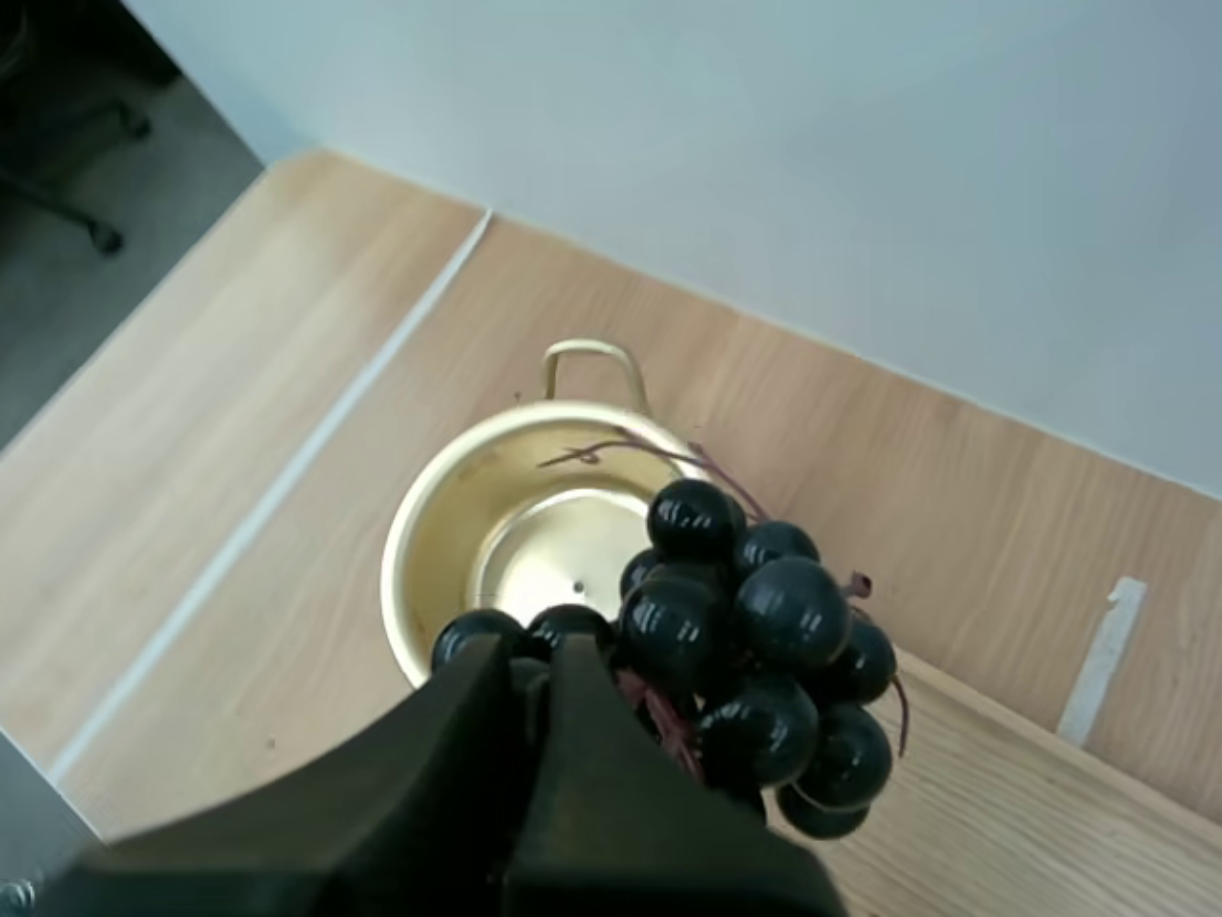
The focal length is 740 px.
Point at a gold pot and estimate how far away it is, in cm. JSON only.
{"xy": [493, 530], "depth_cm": 41.5}
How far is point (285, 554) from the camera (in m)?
0.453
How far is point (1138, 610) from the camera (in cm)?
34.8
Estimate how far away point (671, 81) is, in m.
0.330
